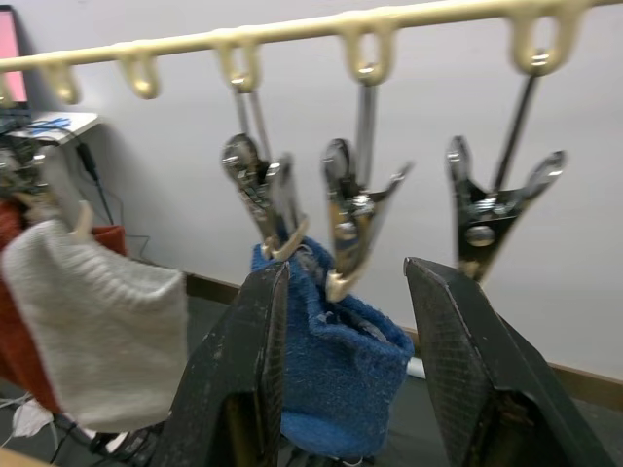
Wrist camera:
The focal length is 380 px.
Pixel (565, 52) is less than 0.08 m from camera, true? No
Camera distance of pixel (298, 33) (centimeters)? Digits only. 12.6
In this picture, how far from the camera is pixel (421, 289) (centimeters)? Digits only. 9.4
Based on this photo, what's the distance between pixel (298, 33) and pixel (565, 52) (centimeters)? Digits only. 8.3
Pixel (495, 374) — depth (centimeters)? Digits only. 6.1
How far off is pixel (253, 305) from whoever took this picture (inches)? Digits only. 3.0
